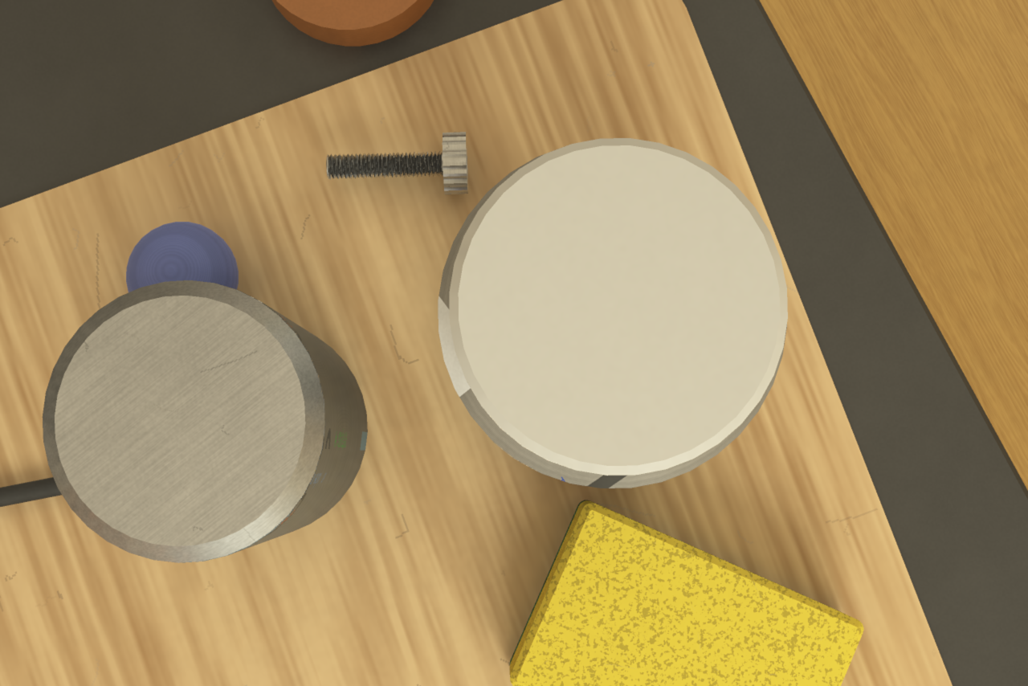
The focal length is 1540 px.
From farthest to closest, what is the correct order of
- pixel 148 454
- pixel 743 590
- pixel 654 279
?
pixel 743 590
pixel 148 454
pixel 654 279

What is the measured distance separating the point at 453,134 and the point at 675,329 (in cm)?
16.4

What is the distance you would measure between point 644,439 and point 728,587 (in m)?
0.132

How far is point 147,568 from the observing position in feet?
1.560

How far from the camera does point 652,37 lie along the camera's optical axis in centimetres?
48.8

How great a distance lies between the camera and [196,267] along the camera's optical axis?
0.450 meters

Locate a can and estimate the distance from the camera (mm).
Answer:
[200, 422], 357 mm

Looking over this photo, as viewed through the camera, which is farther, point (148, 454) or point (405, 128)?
point (405, 128)

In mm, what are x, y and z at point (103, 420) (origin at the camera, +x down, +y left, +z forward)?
(18, 95, 357)

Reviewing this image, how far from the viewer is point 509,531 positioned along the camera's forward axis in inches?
18.78

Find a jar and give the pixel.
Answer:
[613,312]

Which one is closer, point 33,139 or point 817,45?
point 33,139

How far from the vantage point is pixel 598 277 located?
329 millimetres

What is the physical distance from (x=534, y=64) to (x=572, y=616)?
0.172 metres

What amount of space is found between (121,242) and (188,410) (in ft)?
0.466

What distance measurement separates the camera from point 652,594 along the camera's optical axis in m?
0.444

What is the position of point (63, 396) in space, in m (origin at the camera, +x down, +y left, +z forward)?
(0.012, 0.104, 0.357)

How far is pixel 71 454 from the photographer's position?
1.169 ft

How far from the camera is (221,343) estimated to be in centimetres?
35.8
